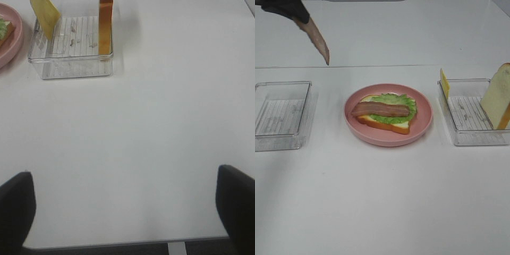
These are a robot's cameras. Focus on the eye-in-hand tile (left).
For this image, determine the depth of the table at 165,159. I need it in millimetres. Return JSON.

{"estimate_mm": 356}

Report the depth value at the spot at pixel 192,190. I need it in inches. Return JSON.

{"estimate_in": 13.1}

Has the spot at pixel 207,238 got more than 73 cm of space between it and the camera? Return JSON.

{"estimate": false}

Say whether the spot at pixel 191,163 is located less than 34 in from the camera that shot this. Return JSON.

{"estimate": true}

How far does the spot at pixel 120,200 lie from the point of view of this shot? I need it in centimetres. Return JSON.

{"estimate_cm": 32.8}

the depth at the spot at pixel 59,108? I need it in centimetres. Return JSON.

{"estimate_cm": 40.6}

